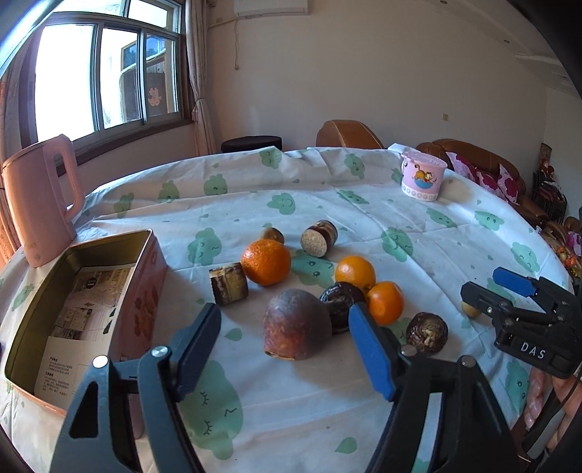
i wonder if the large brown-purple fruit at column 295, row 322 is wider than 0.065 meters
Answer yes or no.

no

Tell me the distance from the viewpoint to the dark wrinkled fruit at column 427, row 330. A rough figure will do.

That's 0.13 meters.

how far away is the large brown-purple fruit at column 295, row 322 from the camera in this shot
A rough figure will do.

0.13 meters, roughly.

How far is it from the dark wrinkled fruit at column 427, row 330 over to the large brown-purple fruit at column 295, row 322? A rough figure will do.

0.10 meters or so.

